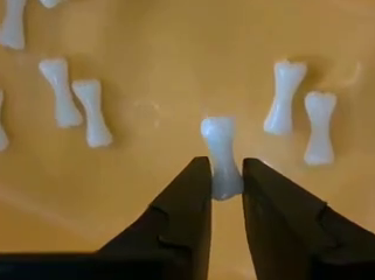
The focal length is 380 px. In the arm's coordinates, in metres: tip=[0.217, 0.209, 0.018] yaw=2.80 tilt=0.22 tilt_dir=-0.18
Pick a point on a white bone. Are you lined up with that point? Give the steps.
White bone: pixel (221, 175)
Spot straight below the gripper: (236, 140)
Gap right in the picture ~ -0.001 m
Gap up in the picture ~ 0.005 m (measured in the arm's xy plane; from this camera angle, the point appears below the landing spot)
Picture right, in the arm's axes = (cos(yaw), sin(yaw)) = (cos(2.80), sin(2.80)) = (-0.942, 0.335)
Picture up, in the arm's axes = (-sin(yaw), cos(yaw)) = (-0.335, -0.942)
Move = gap right * picture right + gap up * picture up = -0.001 * (-0.942, 0.335) + 0.005 * (-0.335, -0.942) = (-0.001, -0.005) m
Goal = tip + move = (0.217, 0.209) + (-0.001, -0.005) = (0.216, 0.204) m
Distance to move = sqrt((-0.001)**2 + (-0.005)**2) = 0.005 m
Lined up (within 0.02 m)? 0.005 < 0.02, so yes
